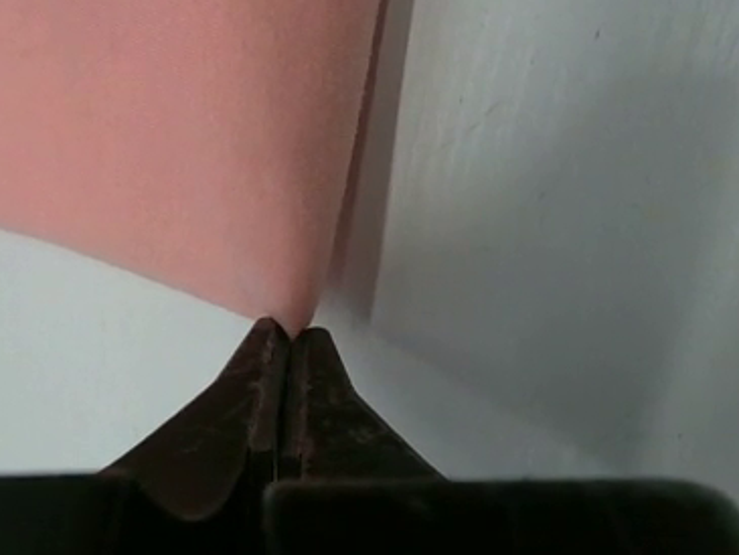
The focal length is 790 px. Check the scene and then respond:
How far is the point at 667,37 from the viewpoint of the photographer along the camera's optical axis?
116 mm

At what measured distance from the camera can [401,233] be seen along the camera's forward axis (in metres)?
0.148

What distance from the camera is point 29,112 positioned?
180mm

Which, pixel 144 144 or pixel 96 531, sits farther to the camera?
pixel 144 144

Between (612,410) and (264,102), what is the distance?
8.3 cm

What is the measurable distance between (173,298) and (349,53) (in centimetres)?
7.6

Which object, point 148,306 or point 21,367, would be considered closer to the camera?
point 148,306

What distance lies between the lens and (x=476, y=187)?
5.42 inches

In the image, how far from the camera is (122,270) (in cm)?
19.0

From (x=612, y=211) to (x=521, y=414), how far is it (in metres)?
0.041

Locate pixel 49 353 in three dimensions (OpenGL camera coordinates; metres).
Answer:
(-0.088, -0.021, -0.214)

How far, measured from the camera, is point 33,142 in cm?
18.4

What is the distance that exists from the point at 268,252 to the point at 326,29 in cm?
4.6

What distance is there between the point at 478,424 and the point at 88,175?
0.103 metres

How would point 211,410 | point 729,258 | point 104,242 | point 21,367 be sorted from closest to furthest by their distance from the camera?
1. point 211,410
2. point 729,258
3. point 104,242
4. point 21,367

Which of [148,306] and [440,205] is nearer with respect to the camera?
[440,205]

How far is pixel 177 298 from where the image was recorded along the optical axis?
0.183 metres

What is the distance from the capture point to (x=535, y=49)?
126 mm

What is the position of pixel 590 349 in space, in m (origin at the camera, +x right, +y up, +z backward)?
(0.037, -0.012, -0.136)

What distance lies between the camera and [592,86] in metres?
0.123

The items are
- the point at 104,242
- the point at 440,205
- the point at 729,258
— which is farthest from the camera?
the point at 104,242

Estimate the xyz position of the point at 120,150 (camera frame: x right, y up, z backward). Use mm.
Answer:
(-55, 28, -170)

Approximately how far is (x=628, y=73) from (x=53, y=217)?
5.42 inches
